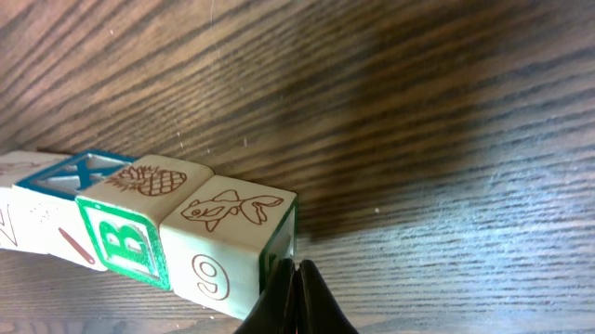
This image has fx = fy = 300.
[INFO] width of the goldfish-printed cream block near (228, 232): 35 millimetres
[INFO] the goldfish-printed cream block near (228, 232) distance from the pale block near (46, 191): 69 millimetres
[INFO] the pale block near (46, 191) observed depth: 101 millimetres
